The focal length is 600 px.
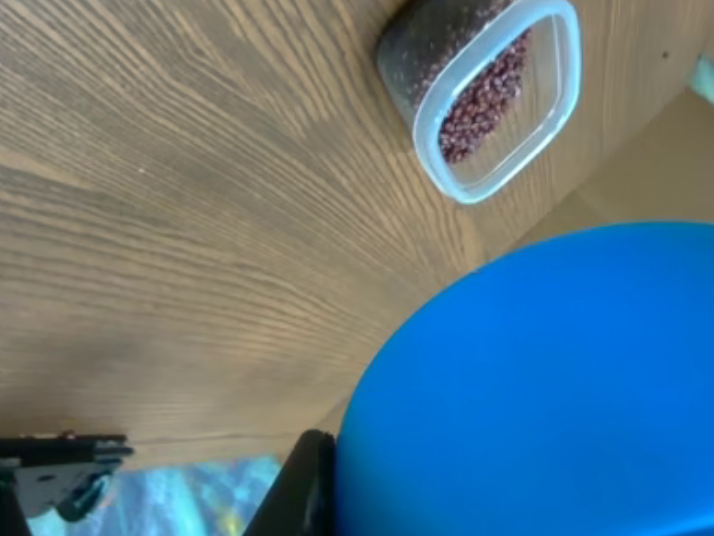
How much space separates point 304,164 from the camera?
1.341 ft

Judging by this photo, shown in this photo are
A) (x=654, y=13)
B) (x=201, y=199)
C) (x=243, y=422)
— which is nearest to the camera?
(x=201, y=199)

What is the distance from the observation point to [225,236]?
0.413 metres

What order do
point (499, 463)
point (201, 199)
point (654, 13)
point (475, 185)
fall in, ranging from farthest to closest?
1. point (654, 13)
2. point (475, 185)
3. point (201, 199)
4. point (499, 463)

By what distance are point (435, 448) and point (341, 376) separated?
0.754m

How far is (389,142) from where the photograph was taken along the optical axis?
0.452 meters

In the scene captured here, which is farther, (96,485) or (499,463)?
(96,485)

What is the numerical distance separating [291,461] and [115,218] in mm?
289

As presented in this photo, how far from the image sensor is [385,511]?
0.223 feet

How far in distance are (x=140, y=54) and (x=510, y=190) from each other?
50.5cm

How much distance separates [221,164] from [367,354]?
49.1cm

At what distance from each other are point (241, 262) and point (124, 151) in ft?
0.524

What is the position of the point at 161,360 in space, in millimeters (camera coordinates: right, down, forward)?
(-157, 73, 481)

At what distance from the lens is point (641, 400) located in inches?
2.41

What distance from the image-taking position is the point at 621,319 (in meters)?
0.071

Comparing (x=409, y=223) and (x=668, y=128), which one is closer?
(x=409, y=223)

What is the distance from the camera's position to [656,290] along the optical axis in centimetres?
7.4

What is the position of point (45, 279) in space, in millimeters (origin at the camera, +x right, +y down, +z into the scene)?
(-176, 6, 337)

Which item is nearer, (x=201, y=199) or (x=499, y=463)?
(x=499, y=463)

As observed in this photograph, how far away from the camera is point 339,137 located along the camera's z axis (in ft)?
1.343

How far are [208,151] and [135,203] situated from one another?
0.166 feet

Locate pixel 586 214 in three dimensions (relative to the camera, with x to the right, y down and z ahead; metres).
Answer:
(0.322, -0.075, 0.838)

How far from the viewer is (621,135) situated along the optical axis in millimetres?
804
